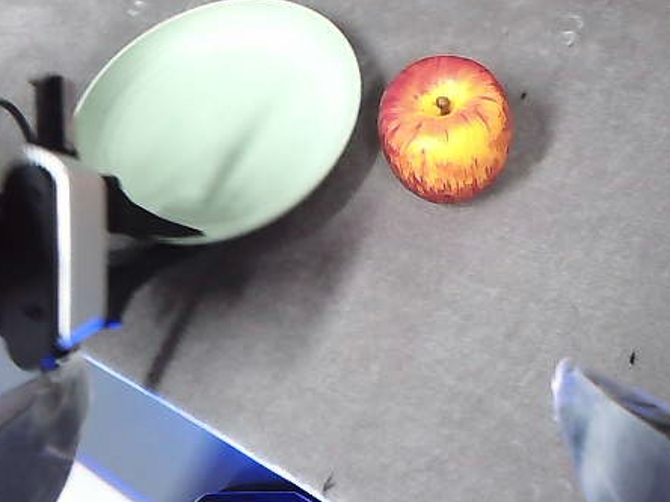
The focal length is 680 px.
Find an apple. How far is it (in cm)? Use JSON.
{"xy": [444, 125], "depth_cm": 34.0}
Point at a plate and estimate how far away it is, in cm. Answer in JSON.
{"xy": [230, 107], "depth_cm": 47.1}
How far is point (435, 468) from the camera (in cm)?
33.6
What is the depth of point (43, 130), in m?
0.30
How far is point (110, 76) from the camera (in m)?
0.48
